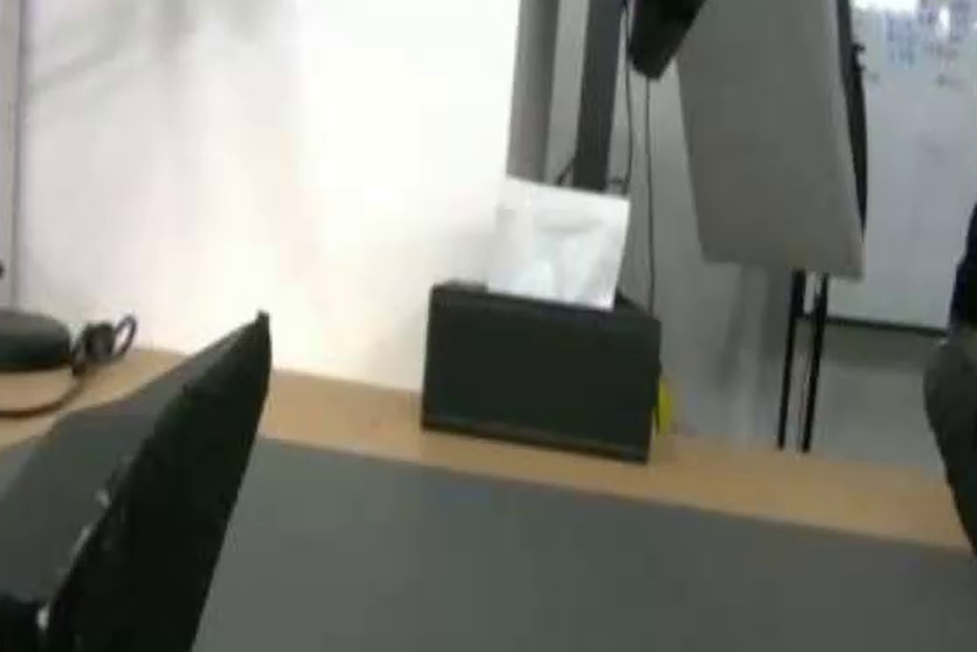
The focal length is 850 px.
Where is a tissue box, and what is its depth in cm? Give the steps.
Location: (523, 371)
Opposite edges: (427, 358), (658, 386)
Apparent size = sqrt((658 - 427)^2 + (386 - 358)^2) = 233 px
Real size ≈ 19.5 cm
Distance from the camera = focal length * real size / apparent size = 850 * 19.5 / 233 = 71.1 cm
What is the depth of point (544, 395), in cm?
72.0
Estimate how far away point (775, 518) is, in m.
0.619
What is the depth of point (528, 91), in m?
0.946
